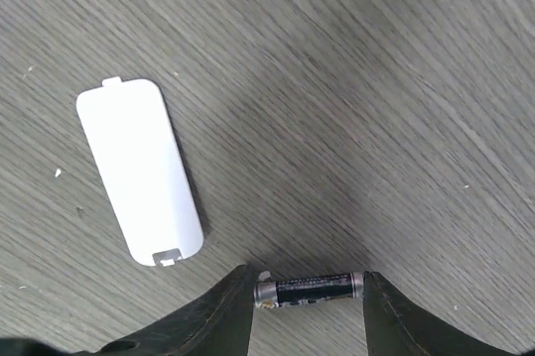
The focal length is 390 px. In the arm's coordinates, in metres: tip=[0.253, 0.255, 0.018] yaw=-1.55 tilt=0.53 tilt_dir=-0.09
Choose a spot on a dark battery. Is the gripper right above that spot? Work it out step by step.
Dark battery: pixel (340, 286)
Spot straight below the gripper: (307, 275)
Offset right in the image ≈ 0.012 m
Offset up in the image ≈ -0.003 m
Image right, in the arm's axes = (cos(yaw), sin(yaw)) = (cos(-1.55), sin(-1.55)) = (0.021, -1.000)
Image up, in the arm's axes = (-sin(yaw), cos(yaw)) = (1.000, 0.021)
Move = offset right × image right + offset up × image up = 0.012 × (0.021, -1.000) + (-0.003) × (1.000, 0.021) = (-0.003, -0.012) m
Goal = tip + move = (0.253, 0.255) + (-0.003, -0.012) = (0.250, 0.243) m
Length of the move = √((-0.003)² + (-0.012)²) = 0.012 m
Lined up (within 0.02 m)? 0.012 < 0.02, so yes
